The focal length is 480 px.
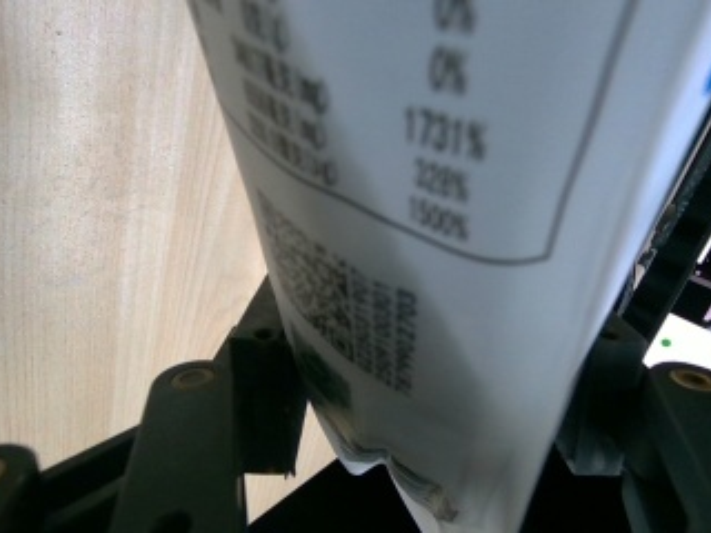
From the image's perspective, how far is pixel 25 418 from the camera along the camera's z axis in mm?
195

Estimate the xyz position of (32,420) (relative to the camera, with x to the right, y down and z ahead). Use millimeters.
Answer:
(-130, 62, 198)

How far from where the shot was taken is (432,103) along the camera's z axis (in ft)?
0.13

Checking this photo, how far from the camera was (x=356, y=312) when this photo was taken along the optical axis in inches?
2.40

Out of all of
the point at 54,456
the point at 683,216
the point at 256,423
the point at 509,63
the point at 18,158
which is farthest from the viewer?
the point at 683,216

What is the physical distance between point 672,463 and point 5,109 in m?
0.18

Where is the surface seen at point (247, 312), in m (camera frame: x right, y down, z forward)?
(-0.020, 0.009, 0.092)

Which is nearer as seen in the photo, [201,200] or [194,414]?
[194,414]

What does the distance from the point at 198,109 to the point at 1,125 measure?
6.8 cm

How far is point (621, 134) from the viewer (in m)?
0.04

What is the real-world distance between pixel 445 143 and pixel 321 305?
0.03 meters

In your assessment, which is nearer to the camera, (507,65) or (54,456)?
(507,65)

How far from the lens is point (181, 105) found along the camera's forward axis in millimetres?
188

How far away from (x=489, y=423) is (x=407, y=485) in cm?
2.8

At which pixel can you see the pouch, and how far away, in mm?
[434, 143], 42 mm

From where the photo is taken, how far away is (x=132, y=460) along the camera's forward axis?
5.7 centimetres

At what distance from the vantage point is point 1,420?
18.7cm

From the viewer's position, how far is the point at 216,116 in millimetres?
202
